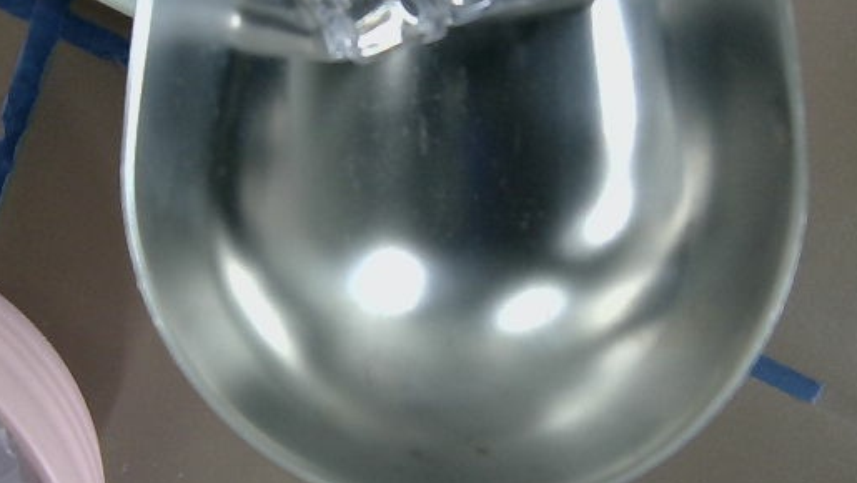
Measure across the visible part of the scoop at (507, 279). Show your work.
Physical size ≈ 11.2 cm
Opposite edges: (138, 279), (791, 279)
Size in pixels = 791 - 138 = 653 px
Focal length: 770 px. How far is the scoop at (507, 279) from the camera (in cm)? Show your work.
Distance from the camera = focal length × physical size / size in pixels = 770 × 11.2 / 653 = 13.2 cm
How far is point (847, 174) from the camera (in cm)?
28.3
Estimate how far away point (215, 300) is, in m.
0.125
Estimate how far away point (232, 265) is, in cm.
13.0
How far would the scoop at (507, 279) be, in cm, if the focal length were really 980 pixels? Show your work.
Distance from the camera = focal length × physical size / size in pixels = 980 × 11.2 / 653 = 16.8 cm
